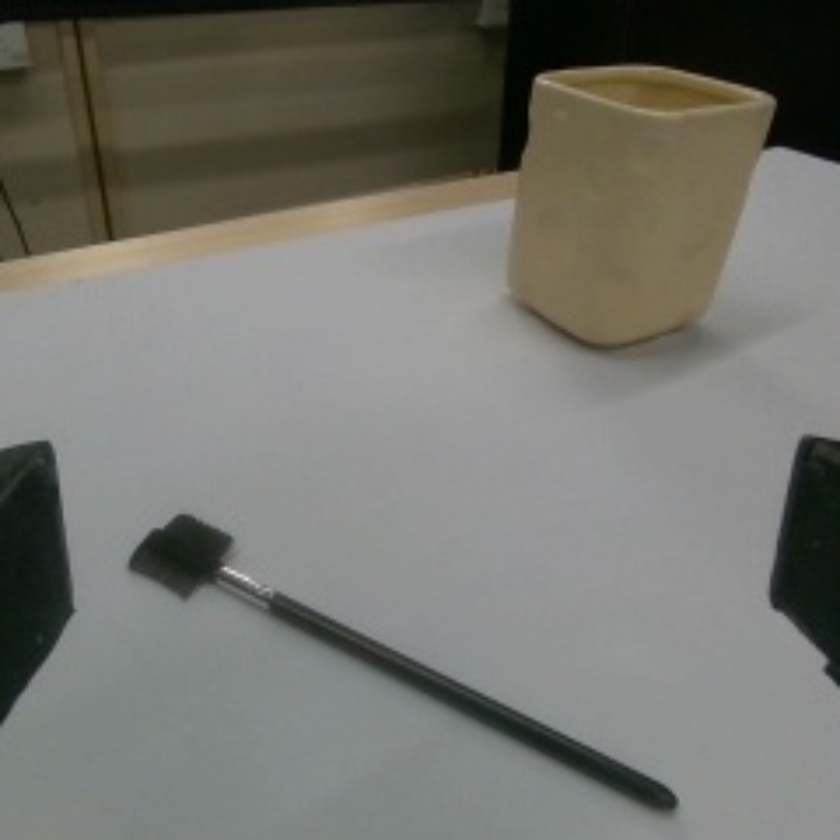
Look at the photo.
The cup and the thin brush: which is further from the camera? the cup
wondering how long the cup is approximately 14 cm
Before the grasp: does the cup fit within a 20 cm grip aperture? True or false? true
